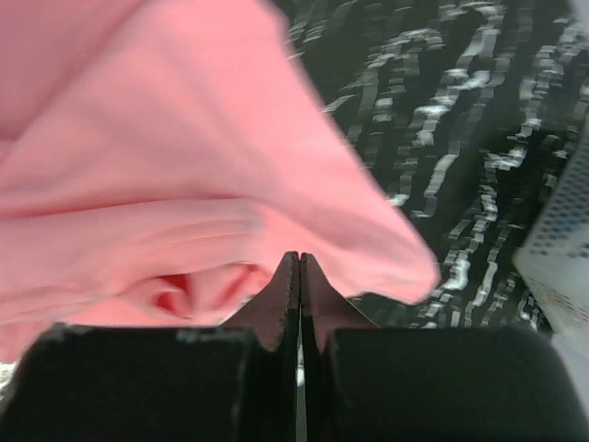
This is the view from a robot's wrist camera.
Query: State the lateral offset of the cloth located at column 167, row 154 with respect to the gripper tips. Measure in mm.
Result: left: 67 millimeters
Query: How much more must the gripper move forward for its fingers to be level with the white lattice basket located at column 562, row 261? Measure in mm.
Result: 127 millimeters
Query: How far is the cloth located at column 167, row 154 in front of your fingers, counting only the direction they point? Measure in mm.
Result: 64 millimeters
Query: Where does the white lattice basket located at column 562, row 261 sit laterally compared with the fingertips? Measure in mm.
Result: right: 267 millimeters
